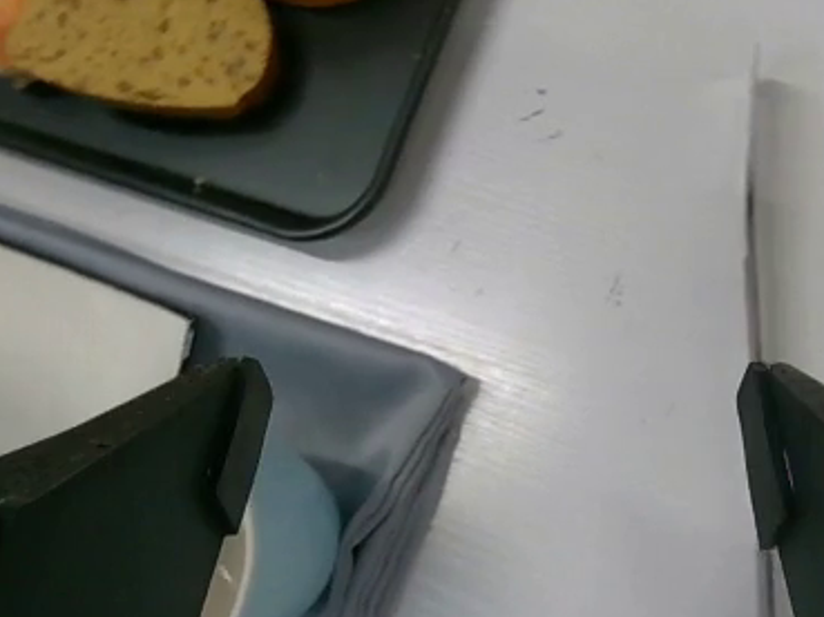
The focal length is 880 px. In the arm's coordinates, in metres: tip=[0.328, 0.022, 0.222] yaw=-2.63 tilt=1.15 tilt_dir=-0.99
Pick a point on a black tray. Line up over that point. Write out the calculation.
Black tray: pixel (298, 168)
Where the gripper would land: (610, 457)
Gap right in the picture ~ -0.139 m
Gap up in the picture ~ 0.128 m
Picture right, in the arm's axes = (cos(yaw), sin(yaw)) = (cos(-2.63), sin(-2.63)) = (-0.872, -0.490)
Picture up, in the arm's axes = (-sin(yaw), cos(yaw)) = (0.490, -0.872)
Move = gap right * picture right + gap up * picture up = -0.139 * (-0.872, -0.490) + 0.128 * (0.490, -0.872) = (0.184, -0.044) m
Target = tip + move = (0.328, 0.022) + (0.184, -0.044) = (0.512, -0.022) m
Length of the move = sqrt(0.184**2 + (-0.044)**2) = 0.189 m
Lined up before moving (within 0.02 m)? 0.189 >= 0.02, so no
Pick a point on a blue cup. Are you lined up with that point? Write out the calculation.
Blue cup: pixel (278, 564)
Where the gripper would land: (610, 457)
Gap right in the picture ~ -0.099 m
Gap up in the picture ~ -0.037 m
Picture right, in the arm's axes = (cos(yaw), sin(yaw)) = (cos(-2.63), sin(-2.63)) = (-0.872, -0.490)
Picture up, in the arm's axes = (-sin(yaw), cos(yaw)) = (0.490, -0.872)
Move = gap right * picture right + gap up * picture up = -0.099 * (-0.872, -0.490) + (-0.037) * (0.490, -0.872) = (0.068, 0.081) m
Target = tip + move = (0.328, 0.022) + (0.068, 0.081) = (0.396, 0.103) m
Length of the move = sqrt(0.068**2 + 0.081**2) = 0.106 m
Lined up (within 0.02 m)? 0.106 >= 0.02, so no
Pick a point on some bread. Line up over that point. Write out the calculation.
Bread: pixel (128, 23)
Where the gripper would land: (610, 457)
Gap right in the picture ~ -0.206 m
Gap up in the picture ~ 0.187 m
Picture right, in the arm's axes = (cos(yaw), sin(yaw)) = (cos(-2.63), sin(-2.63)) = (-0.872, -0.490)
Picture up, in the arm's axes = (-sin(yaw), cos(yaw)) = (0.490, -0.872)
Move = gap right * picture right + gap up * picture up = -0.206 * (-0.872, -0.490) + 0.187 * (0.490, -0.872) = (0.271, -0.062) m
Target = tip + move = (0.328, 0.022) + (0.271, -0.062) = (0.599, -0.040) m
Length of the move = sqrt(0.271**2 + (-0.062)**2) = 0.278 m
Lined up before moving (within 0.02 m)? 0.278 >= 0.02, so no
